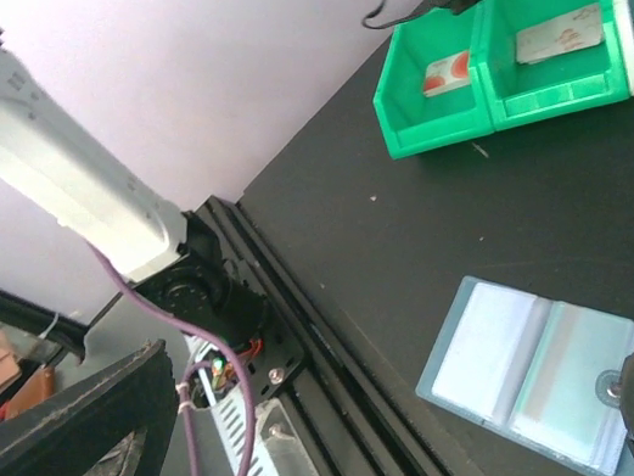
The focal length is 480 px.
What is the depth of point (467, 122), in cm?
46.9
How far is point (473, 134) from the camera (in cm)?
47.3
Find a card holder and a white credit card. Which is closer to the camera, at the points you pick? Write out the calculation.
Card holder: pixel (523, 363), depth ≈ 33.5 cm
White credit card: pixel (574, 31), depth ≈ 50.4 cm
Depths: 33.5 < 50.4
Answer: card holder
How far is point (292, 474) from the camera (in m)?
0.394
